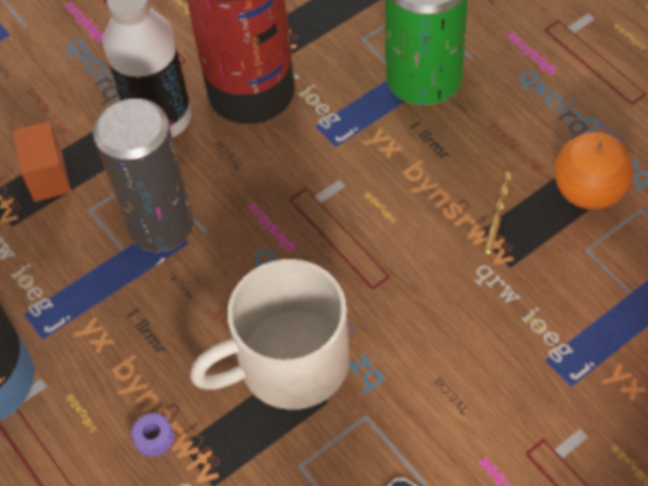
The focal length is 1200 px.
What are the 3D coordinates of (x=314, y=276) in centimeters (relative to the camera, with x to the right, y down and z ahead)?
(-0.6, 2.4, 86.4)

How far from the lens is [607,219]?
0.951 meters

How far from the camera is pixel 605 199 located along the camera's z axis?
0.923 metres

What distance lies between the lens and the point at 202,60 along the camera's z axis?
97.6 centimetres

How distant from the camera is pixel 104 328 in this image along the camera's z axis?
0.924m

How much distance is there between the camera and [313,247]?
952mm

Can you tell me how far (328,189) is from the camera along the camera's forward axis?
980 mm

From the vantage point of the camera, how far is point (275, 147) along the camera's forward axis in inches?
39.56

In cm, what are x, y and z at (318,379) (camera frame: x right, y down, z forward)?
(-0.4, 9.6, 84.8)

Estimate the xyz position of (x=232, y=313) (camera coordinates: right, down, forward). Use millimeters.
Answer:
(-64, 49, 839)

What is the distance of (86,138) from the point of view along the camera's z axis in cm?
102.0

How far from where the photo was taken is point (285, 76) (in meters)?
0.995
